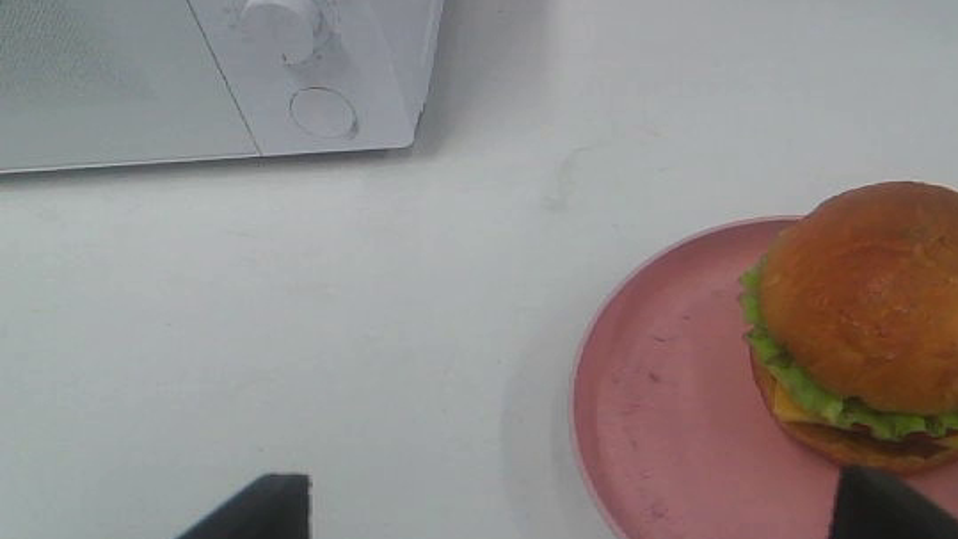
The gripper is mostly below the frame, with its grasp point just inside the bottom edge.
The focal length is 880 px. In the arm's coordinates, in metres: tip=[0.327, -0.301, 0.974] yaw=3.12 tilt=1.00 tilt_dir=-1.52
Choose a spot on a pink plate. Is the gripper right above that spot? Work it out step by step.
Pink plate: pixel (667, 447)
Where the gripper would land: below the image
Gap right in the image ≈ 0.026 m
Gap up in the image ≈ 0.135 m
Image right, in the arm's axes = (cos(yaw), sin(yaw)) = (cos(3.12), sin(3.12)) = (-1.000, 0.022)
Image up, in the arm's axes = (-sin(yaw), cos(yaw)) = (-0.022, -1.000)
Move = gap right × image right + gap up × image up = 0.026 × (-1.000, 0.022) + 0.135 × (-0.022, -1.000) = (-0.029, -0.134) m
New position = tip + move = (0.327, -0.301) + (-0.029, -0.134) = (0.298, -0.435) m
Length of the move = √((-0.029)² + (-0.134)²) = 0.137 m
Lined up (within 0.02 m)? 0.137 ≥ 0.02, so no
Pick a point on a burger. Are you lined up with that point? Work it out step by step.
Burger: pixel (898, 321)
Where the gripper would land: below the image
Gap right in the image ≈ 0.106 m
Gap up in the image ≈ 0.134 m
Image right, in the arm's axes = (cos(yaw), sin(yaw)) = (cos(3.12), sin(3.12)) = (-1.000, 0.022)
Image up, in the arm's axes = (-sin(yaw), cos(yaw)) = (-0.022, -1.000)
Move = gap right × image right + gap up × image up = 0.106 × (-1.000, 0.022) + 0.134 × (-0.022, -1.000) = (-0.109, -0.132) m
New position = tip + move = (0.327, -0.301) + (-0.109, -0.132) = (0.218, -0.433) m
Length of the move = √((-0.109)² + (-0.132)²) = 0.171 m
Lined up (within 0.02 m)? 0.171 ≥ 0.02, so no
